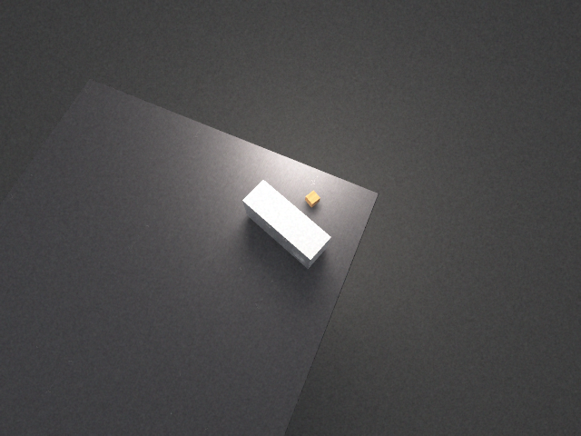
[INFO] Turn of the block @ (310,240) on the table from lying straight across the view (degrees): 42°
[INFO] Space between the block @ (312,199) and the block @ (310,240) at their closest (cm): 5.9 cm
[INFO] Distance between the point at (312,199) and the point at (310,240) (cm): 15.9 cm
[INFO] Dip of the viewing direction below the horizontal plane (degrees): 72°
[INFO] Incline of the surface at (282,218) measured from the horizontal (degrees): 0°
